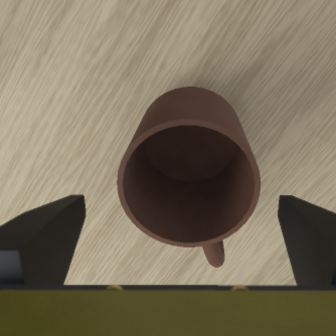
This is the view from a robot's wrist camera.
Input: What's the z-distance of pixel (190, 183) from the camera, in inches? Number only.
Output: 10.0
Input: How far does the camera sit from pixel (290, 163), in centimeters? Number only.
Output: 25.0
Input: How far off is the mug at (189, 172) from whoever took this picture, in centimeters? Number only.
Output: 25.5
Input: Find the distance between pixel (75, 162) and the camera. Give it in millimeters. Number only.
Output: 263
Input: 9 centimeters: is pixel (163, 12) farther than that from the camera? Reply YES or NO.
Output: YES.
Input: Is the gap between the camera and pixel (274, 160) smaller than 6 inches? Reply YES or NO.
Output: NO.
